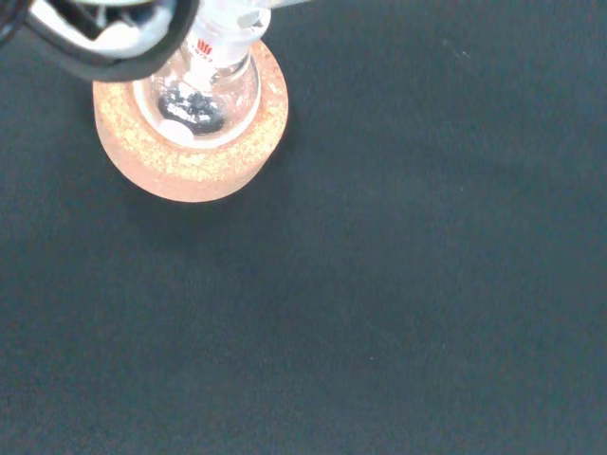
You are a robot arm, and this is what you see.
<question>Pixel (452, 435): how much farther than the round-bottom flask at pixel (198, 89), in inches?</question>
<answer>1.8</answer>
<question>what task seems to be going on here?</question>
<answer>handling lab glassware</answer>
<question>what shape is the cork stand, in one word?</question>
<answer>ring</answer>
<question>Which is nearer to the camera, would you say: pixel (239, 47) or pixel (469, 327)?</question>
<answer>pixel (239, 47)</answer>
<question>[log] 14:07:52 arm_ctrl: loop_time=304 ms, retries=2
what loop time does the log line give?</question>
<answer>the log line gives a loop time of 304 ms.</answer>
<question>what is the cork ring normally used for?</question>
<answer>it's used to keep round-bottomed glassware standing upright.</answer>
